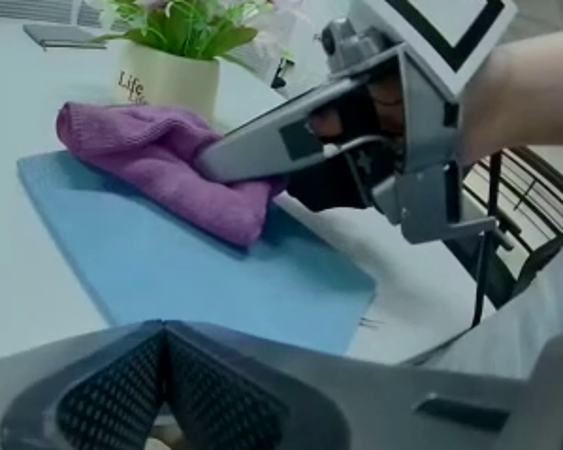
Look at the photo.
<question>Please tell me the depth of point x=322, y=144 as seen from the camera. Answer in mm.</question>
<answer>about 153mm</answer>
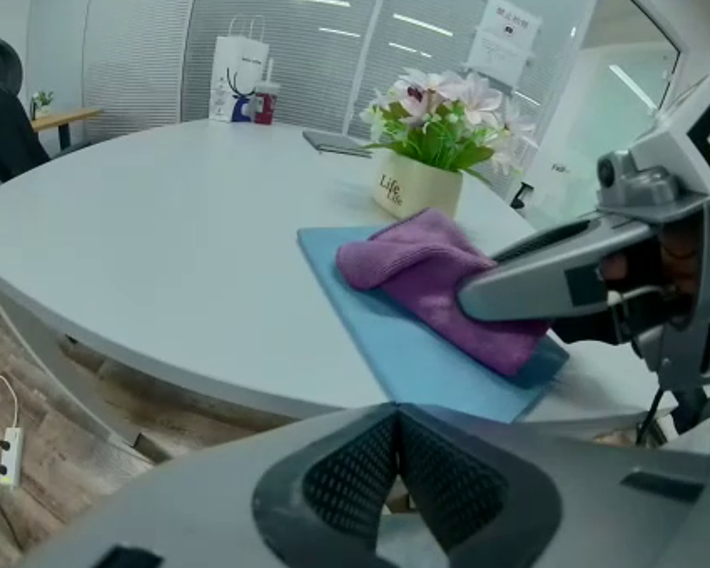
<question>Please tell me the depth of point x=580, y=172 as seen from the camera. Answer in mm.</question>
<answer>about 1467mm</answer>
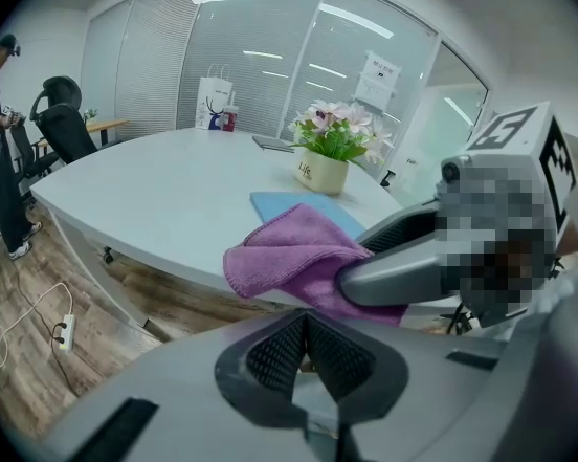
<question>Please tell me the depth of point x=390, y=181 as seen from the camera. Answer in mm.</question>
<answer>about 2270mm</answer>
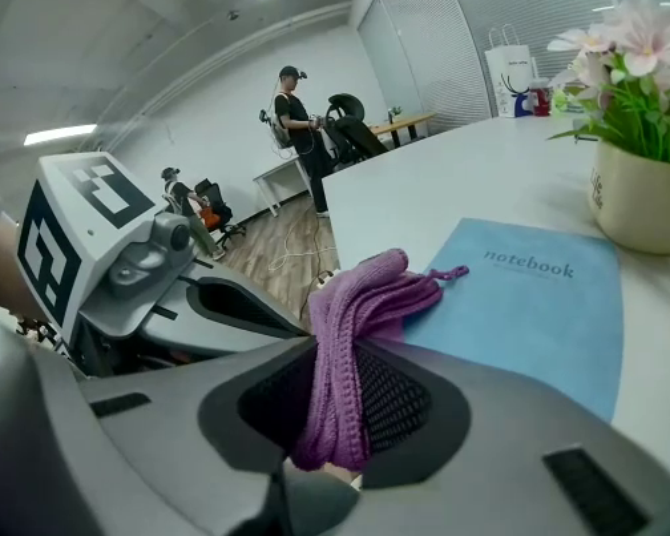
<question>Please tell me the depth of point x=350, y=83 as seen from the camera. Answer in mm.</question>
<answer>about 2654mm</answer>
